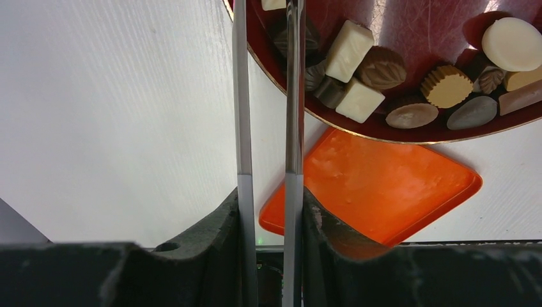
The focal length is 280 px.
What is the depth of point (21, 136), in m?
0.248
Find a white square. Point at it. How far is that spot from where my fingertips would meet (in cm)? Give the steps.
Where the fingertips would meet: at (271, 189), depth ≈ 14.9 cm
White square: at (362, 100), depth ≈ 20.2 cm
Forward = object depth − fingertip depth = 20.2 − 14.9 = 5.3 cm
Right of the fingertips ≈ 6.5 cm
Down from the fingertips ≈ -5.8 cm
Distance = √(forward² + right² + down²) = √(5.3² + 6.5² + (-5.8)²) = 10.2 cm
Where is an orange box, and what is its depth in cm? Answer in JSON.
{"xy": [388, 185], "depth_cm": 29.1}
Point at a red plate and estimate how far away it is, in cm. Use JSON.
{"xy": [431, 30], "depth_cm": 18.3}
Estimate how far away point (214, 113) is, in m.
0.233
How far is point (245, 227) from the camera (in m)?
0.106
